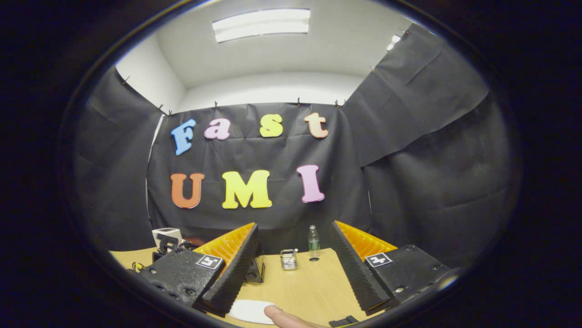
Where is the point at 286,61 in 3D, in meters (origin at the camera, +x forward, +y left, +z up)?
(1.771, 0.083, 1.926)

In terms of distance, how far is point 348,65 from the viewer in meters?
1.816

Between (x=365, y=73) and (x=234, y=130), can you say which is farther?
(x=365, y=73)

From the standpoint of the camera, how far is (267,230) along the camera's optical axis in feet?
2.956

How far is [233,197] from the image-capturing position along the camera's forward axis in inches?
37.62

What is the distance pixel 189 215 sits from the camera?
801 millimetres

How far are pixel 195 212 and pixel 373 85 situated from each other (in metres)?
1.717

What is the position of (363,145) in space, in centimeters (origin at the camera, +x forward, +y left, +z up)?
(105.8, -57.6, 19.5)

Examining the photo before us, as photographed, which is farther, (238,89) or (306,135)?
(238,89)

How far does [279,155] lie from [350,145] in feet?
1.997

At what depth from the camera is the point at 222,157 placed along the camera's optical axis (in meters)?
1.053

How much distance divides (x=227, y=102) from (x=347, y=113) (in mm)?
1248

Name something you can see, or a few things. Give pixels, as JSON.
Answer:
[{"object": "table", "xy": [309, 287]}]

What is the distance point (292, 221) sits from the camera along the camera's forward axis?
0.952 meters

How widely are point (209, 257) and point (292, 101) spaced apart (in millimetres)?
1581

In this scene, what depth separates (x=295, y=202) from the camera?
3.259 feet

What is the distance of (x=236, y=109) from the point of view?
4.091 feet

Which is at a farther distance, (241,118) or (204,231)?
(241,118)
